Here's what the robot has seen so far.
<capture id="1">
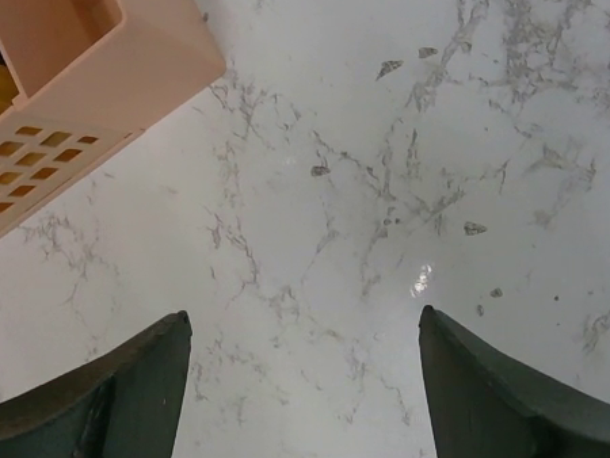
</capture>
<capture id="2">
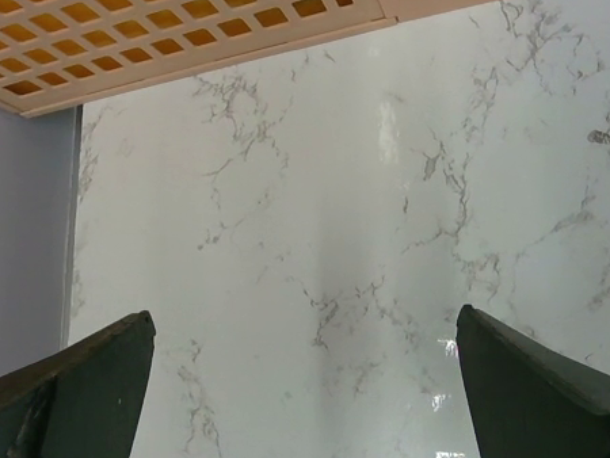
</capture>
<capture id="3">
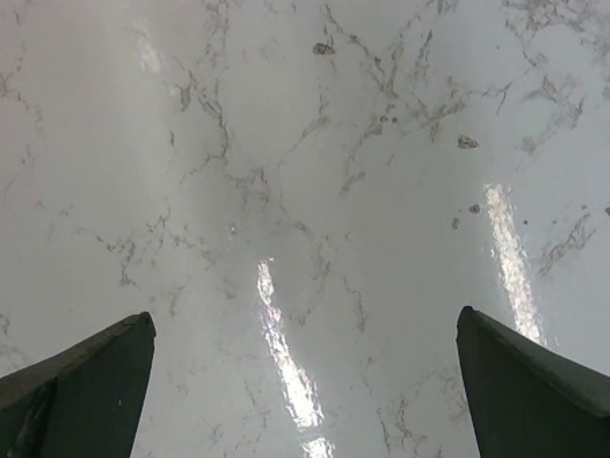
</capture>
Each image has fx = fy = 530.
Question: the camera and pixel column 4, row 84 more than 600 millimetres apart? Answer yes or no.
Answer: no

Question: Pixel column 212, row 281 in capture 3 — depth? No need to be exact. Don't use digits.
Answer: two hundred seventy-six millimetres

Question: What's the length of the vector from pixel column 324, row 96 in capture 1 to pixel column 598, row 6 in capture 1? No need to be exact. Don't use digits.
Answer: one hundred thirty-three millimetres

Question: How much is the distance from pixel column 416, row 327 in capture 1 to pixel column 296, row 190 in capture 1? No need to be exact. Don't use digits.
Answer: ninety-seven millimetres

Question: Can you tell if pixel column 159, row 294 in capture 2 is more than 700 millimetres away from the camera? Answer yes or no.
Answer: no

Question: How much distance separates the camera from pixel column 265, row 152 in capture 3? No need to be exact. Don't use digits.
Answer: two hundred seventy-one millimetres

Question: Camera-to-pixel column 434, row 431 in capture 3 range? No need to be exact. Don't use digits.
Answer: two hundred seventy-nine millimetres

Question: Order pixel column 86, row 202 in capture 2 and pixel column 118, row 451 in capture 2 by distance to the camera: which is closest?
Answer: pixel column 118, row 451 in capture 2

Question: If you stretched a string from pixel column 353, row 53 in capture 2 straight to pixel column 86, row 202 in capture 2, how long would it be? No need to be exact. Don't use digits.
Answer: one hundred eighty-three millimetres

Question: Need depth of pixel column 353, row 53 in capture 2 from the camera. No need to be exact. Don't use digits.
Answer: two hundred seventy-nine millimetres

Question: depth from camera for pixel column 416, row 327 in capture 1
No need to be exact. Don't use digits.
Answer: two hundred seventy-five millimetres

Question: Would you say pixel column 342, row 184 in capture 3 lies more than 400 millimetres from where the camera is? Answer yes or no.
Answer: no

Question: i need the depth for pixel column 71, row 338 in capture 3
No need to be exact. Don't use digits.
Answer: two hundred seventy-nine millimetres

